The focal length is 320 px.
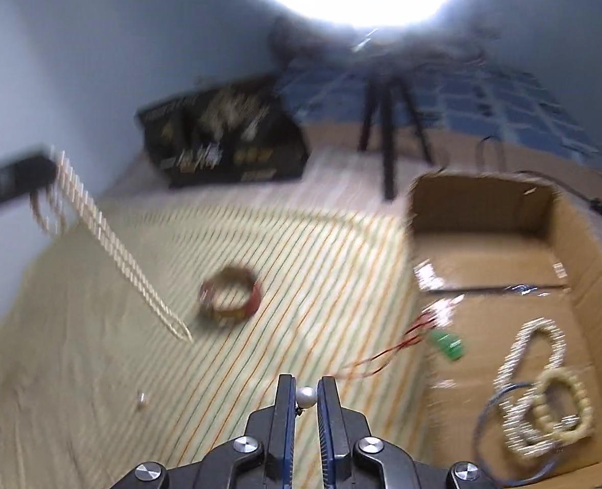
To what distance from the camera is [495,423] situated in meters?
0.155

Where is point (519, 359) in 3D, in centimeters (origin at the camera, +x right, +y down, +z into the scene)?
(16.5, 7.8, 18.2)

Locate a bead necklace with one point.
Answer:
[115, 253]

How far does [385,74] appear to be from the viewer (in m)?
0.315

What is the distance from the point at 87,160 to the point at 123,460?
0.569 metres

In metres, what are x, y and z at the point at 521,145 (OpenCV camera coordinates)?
(0.402, -0.206, 0.461)

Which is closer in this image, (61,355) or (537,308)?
(537,308)

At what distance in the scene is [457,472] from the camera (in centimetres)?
5.5

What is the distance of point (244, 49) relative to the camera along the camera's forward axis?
35.24 inches

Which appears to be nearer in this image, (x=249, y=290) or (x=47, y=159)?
(x=47, y=159)

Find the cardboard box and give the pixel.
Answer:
(600, 265)

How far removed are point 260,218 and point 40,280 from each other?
0.392 meters

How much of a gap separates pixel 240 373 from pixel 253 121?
30.5 cm

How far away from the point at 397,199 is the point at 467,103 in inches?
19.80

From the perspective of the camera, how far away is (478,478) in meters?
0.051

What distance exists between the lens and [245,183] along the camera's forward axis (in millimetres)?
442

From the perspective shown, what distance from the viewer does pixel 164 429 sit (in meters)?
0.203

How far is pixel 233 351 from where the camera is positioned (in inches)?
9.66

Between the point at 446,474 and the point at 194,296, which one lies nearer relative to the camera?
the point at 446,474

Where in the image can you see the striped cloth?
(94, 355)
